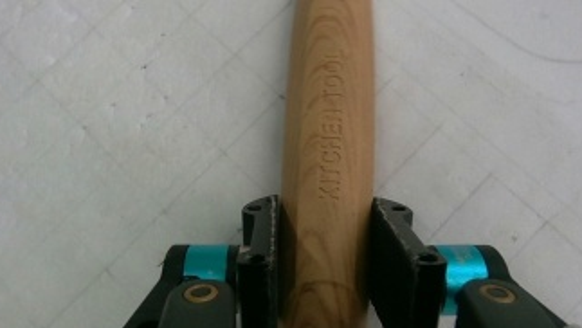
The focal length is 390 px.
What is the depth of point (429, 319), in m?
0.070
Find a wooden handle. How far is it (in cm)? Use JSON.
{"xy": [327, 195], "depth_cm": 8.5}
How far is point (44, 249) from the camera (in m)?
0.114
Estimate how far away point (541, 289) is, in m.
0.103
